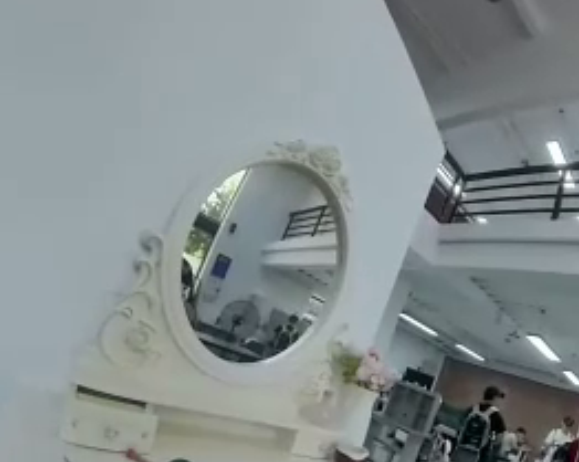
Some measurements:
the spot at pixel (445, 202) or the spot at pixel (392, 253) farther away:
the spot at pixel (445, 202)
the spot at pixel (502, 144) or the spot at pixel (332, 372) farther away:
the spot at pixel (502, 144)
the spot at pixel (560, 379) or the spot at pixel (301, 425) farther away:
the spot at pixel (560, 379)
